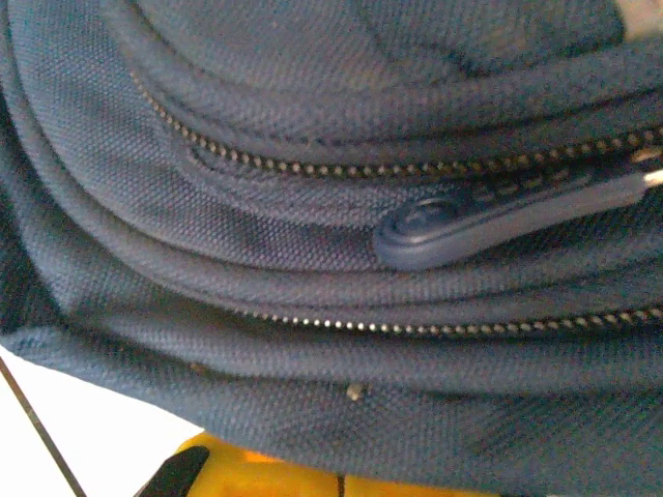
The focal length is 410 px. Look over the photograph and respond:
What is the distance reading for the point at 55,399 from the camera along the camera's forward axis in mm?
159

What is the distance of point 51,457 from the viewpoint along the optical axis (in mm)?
153

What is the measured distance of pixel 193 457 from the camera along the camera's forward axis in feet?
0.20

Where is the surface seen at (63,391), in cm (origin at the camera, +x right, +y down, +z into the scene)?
(-10.5, 5.5, 15.9)

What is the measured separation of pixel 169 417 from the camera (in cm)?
14.8

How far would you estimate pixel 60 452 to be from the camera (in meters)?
0.15

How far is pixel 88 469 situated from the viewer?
0.486 feet

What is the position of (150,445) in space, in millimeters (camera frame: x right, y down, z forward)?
(-65, 70, 146)

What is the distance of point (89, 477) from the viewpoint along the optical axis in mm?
147

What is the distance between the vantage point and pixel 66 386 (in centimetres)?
15.9

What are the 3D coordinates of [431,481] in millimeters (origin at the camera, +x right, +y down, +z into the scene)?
(14, 32, 57)

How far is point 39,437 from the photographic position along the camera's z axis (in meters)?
0.16
